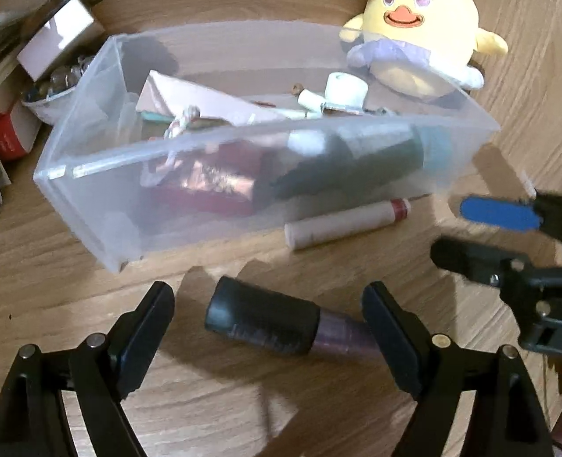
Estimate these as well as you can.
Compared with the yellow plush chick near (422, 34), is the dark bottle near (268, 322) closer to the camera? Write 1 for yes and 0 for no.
1
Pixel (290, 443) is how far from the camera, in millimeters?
About 92 mm
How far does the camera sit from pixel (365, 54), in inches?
About 9.1 in
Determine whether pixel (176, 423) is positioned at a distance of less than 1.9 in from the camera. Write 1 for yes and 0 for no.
0
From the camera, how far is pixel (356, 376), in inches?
About 4.4 in
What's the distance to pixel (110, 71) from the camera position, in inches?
About 5.3 in
